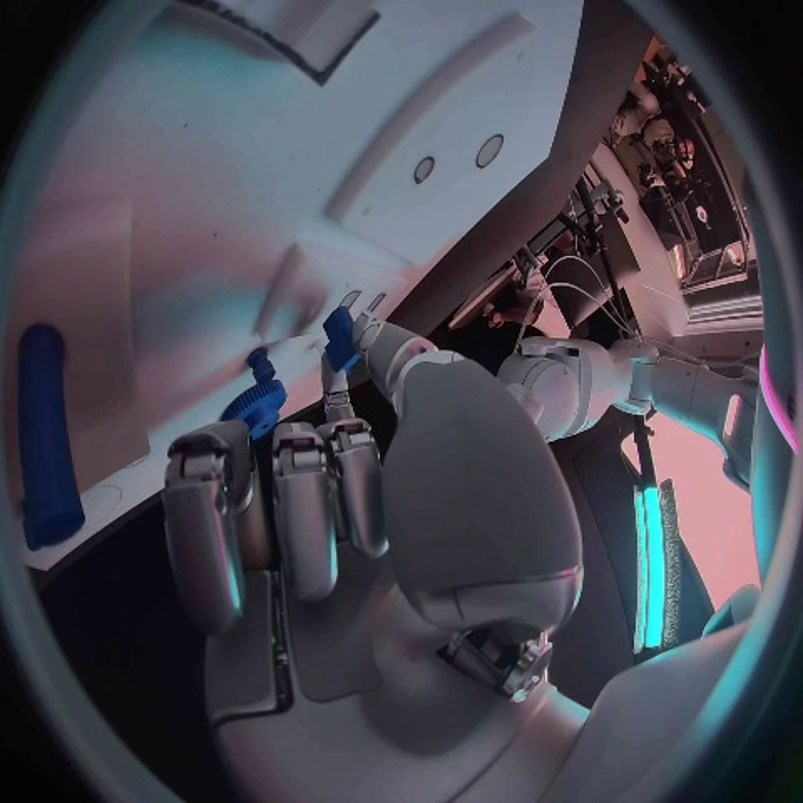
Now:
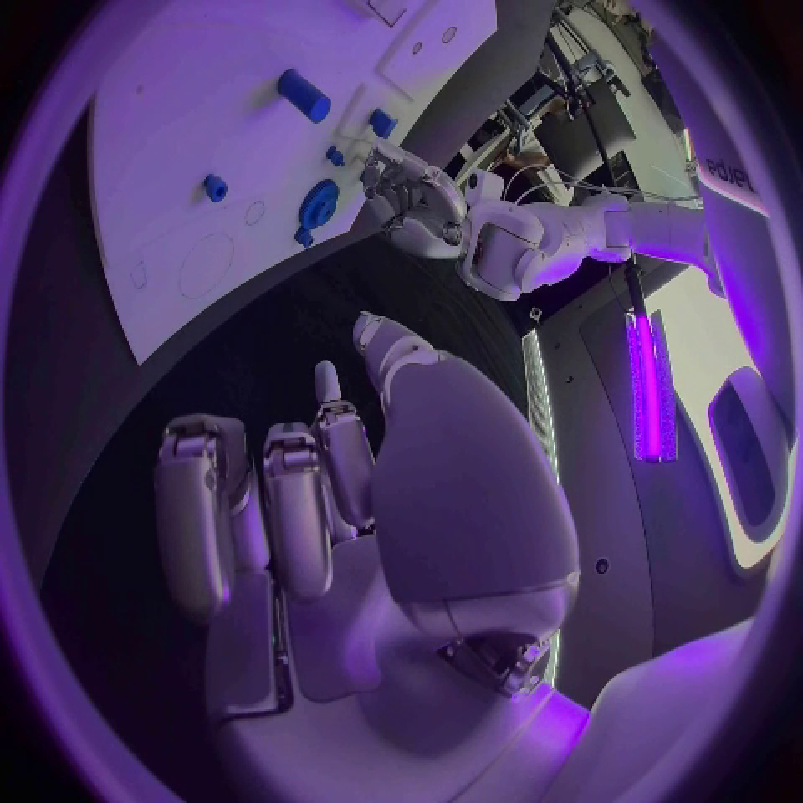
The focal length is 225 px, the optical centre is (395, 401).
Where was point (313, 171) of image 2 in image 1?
[229, 384]
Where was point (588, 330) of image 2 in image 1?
[581, 463]
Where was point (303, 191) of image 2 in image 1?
[220, 407]
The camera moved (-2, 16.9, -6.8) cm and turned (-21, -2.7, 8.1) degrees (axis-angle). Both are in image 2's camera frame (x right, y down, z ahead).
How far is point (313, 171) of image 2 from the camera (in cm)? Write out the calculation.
Match in image 1: (229, 384)
Lens distortion: too large to triangulate
Depth by eye ≈ 19.6 cm
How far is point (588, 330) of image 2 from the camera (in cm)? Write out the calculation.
Match in image 1: (581, 463)
Lens distortion: too large to triangulate
Depth by eye ≈ 183.7 cm
